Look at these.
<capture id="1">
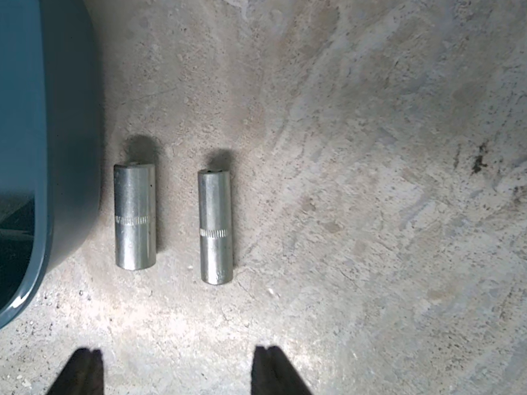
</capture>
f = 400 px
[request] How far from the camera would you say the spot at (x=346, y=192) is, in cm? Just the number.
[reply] 18.7
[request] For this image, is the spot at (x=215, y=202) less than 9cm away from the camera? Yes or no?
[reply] no
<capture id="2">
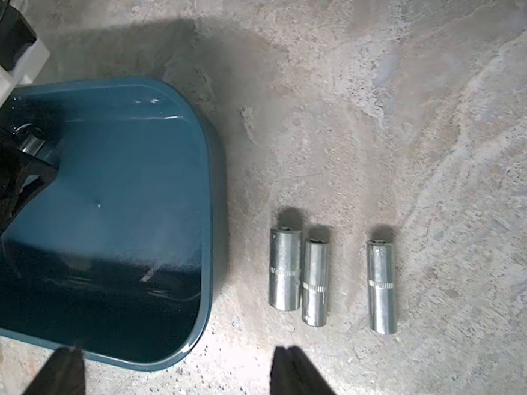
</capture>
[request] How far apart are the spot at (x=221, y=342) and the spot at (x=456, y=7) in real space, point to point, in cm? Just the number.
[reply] 24.3
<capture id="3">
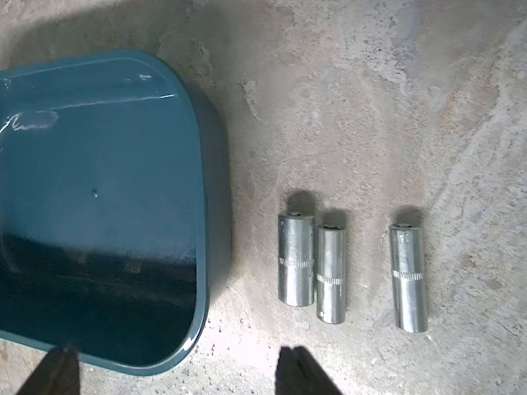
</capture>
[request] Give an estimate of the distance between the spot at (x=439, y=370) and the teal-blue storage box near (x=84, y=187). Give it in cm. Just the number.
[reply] 23.5
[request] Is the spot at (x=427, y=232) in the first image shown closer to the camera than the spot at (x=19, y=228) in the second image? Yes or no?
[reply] yes
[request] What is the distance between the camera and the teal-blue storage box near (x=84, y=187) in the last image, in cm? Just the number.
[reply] 28.3
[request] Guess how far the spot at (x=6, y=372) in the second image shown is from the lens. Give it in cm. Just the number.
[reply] 35.1
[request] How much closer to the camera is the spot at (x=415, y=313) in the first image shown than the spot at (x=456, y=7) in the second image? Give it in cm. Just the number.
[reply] 4.9
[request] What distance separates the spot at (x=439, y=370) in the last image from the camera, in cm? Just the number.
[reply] 24.2
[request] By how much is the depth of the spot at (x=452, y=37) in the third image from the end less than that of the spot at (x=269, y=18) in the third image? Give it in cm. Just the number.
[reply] 6.1
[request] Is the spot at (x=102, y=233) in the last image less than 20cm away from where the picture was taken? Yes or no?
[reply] no
